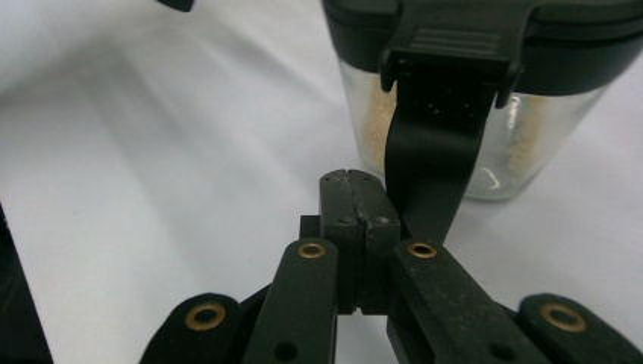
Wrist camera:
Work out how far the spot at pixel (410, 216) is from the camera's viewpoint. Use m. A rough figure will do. 0.09
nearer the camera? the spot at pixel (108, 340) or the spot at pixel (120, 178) spot at pixel (108, 340)
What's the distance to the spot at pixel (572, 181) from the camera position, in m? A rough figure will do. 0.13
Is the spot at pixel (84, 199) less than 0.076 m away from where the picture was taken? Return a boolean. false
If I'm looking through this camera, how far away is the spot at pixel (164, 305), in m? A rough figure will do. 0.14
